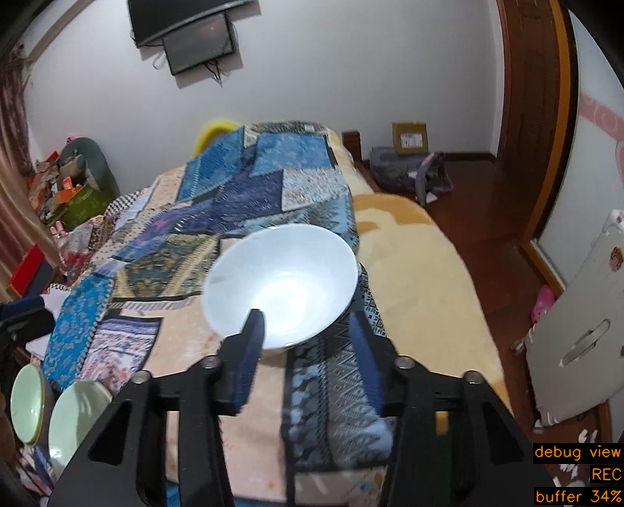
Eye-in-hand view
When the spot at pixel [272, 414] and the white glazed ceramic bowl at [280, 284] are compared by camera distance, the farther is the white glazed ceramic bowl at [280, 284].
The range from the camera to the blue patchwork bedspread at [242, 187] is 19.1 inches.
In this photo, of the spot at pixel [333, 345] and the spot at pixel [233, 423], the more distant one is the spot at pixel [333, 345].
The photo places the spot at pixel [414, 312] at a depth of 7.4 inches.
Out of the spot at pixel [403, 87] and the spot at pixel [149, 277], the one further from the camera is the spot at pixel [403, 87].
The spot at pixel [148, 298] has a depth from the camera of 11.3 inches.
